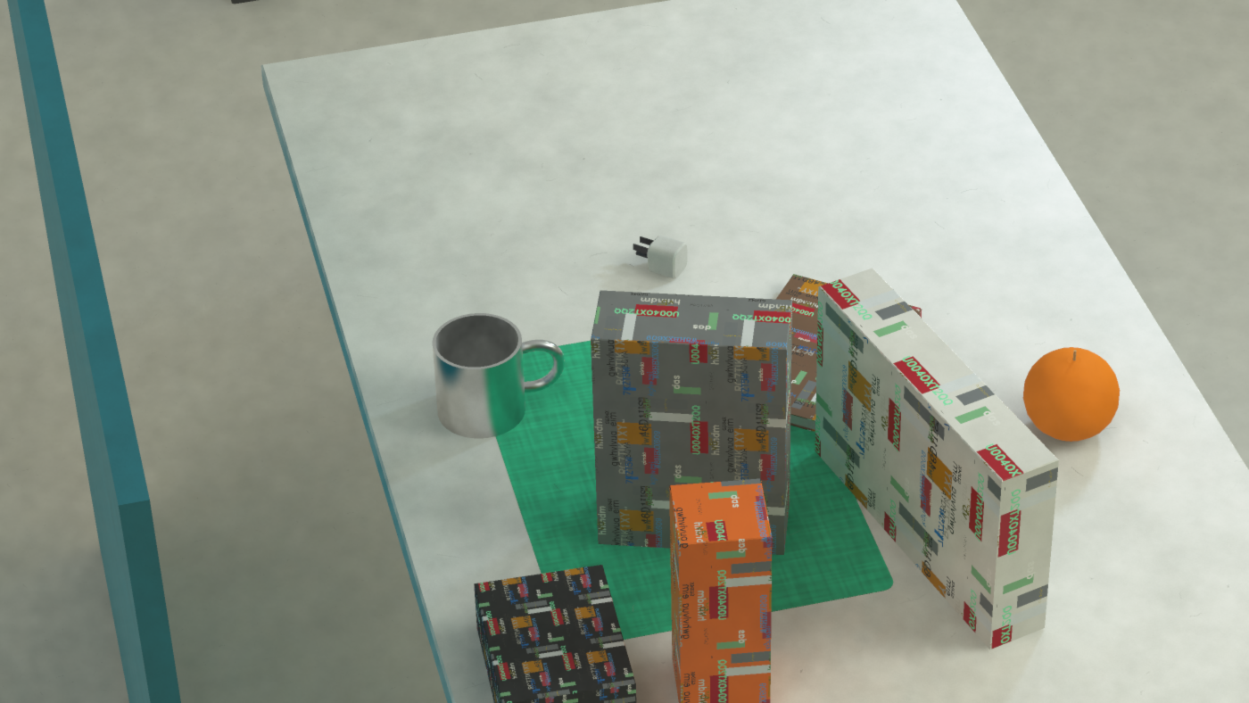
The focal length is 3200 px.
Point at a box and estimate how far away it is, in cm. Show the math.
Position in the image: (935, 458)
Opposite edges: (818, 321), (1047, 581)
Span in the image = sqrt((1047 - 818)**2 + (581 - 321)**2) = 346 px
Actual span ~ 29.6 cm
Depth = focal length * actual span / span in the image = 3200 * 29.6 / 346 = 273.8 cm
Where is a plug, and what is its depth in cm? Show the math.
Position in the image: (664, 255)
Opposite edges: (632, 246), (686, 262)
Span in the image = sqrt((686 - 632)**2 + (262 - 246)**2) = 56 px
Actual span ~ 5.3 cm
Depth = focal length * actual span / span in the image = 3200 * 5.3 / 56 = 302.9 cm
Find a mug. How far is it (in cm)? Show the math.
Position in the image: (485, 374)
Opposite edges: (435, 379), (563, 369)
Span in the image = sqrt((563 - 435)**2 + (379 - 369)**2) = 128 px
Actual span ~ 11.5 cm
Depth = focal length * actual span / span in the image = 3200 * 11.5 / 128 = 287.5 cm
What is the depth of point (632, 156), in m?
3.10
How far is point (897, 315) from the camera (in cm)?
261.2
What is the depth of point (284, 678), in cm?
342.4
